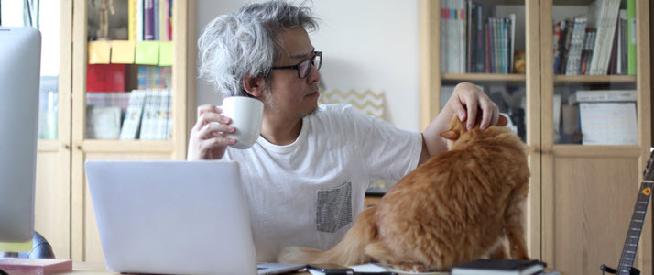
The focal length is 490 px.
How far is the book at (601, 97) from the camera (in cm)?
229.7
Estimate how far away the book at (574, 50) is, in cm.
229.5
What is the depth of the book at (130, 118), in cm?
236.7
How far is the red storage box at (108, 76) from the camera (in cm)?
234.6
